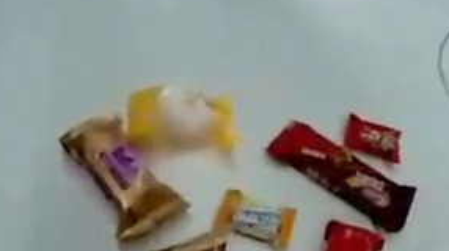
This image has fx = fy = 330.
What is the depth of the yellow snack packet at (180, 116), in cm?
20.6
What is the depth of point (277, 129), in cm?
22.0
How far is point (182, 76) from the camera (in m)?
0.243
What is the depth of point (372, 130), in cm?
21.1
